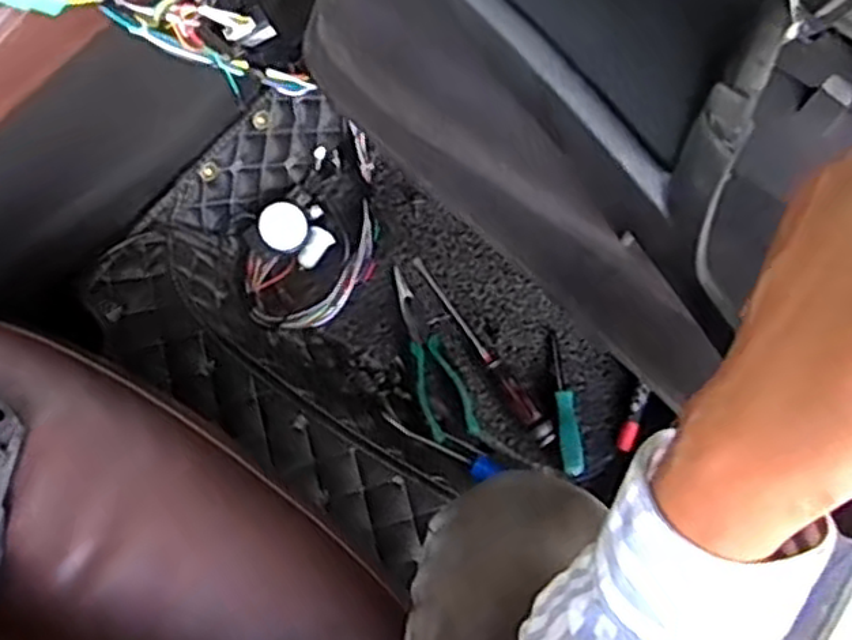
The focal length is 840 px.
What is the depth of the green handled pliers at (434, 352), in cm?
86.7
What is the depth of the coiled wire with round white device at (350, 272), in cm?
86.7
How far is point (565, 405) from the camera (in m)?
0.850
